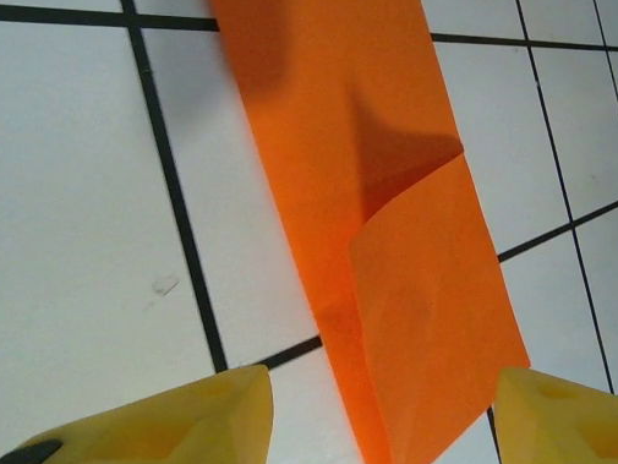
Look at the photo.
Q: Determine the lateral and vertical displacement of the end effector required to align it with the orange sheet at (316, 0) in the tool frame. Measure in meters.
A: left: 0.022 meters; up: 0.064 meters
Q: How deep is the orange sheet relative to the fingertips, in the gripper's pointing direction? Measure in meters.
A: around 0.114 meters
